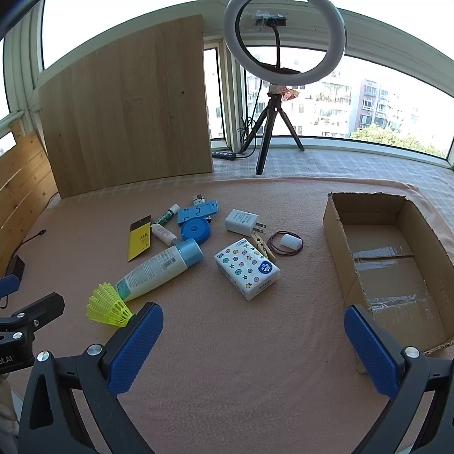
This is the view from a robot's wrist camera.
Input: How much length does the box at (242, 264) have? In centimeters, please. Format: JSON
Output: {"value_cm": 7.9}
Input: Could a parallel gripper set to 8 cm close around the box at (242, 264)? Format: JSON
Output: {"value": true}
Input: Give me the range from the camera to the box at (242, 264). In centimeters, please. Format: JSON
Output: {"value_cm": 28.0}
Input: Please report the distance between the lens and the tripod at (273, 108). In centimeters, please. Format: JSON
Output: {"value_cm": 44.5}
